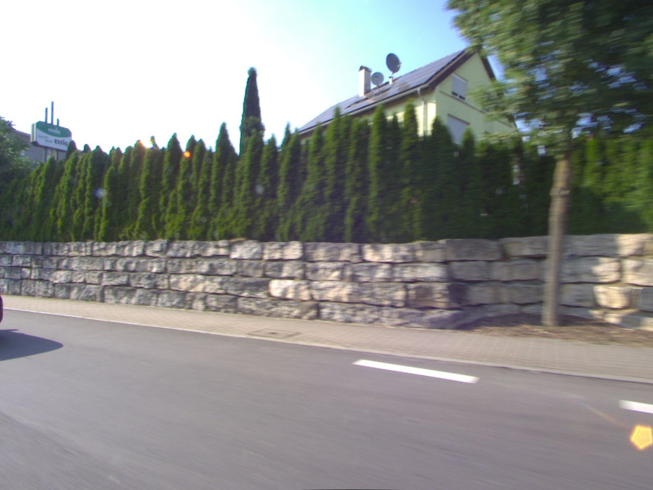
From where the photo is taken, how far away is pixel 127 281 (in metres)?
12.4

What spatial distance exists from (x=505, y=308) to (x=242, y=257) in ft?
21.5

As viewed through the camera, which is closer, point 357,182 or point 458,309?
point 458,309

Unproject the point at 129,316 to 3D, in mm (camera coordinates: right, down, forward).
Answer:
(-4687, 1652, 9844)

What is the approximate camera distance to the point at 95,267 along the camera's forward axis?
44.4ft

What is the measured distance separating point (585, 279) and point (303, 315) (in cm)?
601

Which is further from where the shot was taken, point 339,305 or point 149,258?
point 149,258

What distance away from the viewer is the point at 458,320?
765cm

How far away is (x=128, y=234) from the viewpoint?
13.4 m

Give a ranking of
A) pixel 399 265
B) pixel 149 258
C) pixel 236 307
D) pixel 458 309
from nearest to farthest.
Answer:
1. pixel 458 309
2. pixel 399 265
3. pixel 236 307
4. pixel 149 258

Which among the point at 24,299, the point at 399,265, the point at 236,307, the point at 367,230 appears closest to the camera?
the point at 399,265

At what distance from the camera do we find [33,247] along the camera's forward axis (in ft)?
51.6

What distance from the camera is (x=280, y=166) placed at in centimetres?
1092

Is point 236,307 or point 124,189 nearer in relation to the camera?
point 236,307

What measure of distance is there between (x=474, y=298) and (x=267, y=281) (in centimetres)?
485

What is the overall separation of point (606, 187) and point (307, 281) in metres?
6.86

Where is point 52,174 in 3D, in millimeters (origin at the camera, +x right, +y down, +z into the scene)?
(-10541, -2611, 16140)

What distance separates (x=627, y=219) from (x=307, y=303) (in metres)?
6.98

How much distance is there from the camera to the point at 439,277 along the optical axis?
8004mm

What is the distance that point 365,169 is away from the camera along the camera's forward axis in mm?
9646

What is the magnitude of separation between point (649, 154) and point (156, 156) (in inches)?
523

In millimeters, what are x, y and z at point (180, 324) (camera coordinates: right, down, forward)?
(-3096, 1634, 8709)

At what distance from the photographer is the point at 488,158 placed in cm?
955
